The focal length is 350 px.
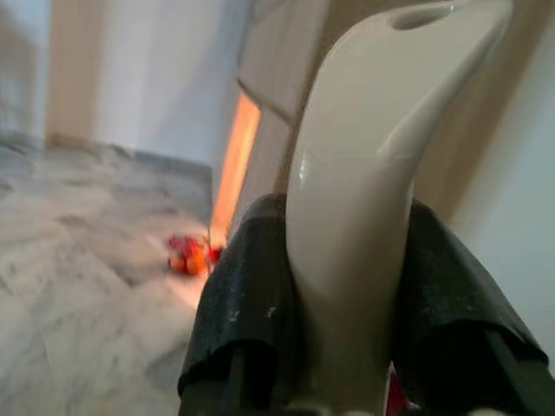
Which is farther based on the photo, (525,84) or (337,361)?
(525,84)

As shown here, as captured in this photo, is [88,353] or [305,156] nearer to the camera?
[305,156]

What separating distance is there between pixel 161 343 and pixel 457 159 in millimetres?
946

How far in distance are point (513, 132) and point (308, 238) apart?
2.991ft

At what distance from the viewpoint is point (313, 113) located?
0.063 meters

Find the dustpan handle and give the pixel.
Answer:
(365, 174)

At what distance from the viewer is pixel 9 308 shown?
1.005 meters

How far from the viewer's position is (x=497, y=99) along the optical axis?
0.772 metres

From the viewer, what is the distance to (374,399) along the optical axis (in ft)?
0.222

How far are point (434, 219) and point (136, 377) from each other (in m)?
1.030

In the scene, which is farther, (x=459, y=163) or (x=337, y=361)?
(x=459, y=163)

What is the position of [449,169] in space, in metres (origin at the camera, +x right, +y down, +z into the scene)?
(0.387, -0.079, 0.791)

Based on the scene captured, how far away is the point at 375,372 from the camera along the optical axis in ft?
0.214

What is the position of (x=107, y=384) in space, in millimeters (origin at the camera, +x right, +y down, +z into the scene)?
(-424, 448, 868)

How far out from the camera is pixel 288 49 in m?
0.861

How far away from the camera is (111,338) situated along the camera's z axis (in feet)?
3.303

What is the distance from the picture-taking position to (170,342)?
3.456 ft

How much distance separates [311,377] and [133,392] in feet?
3.220
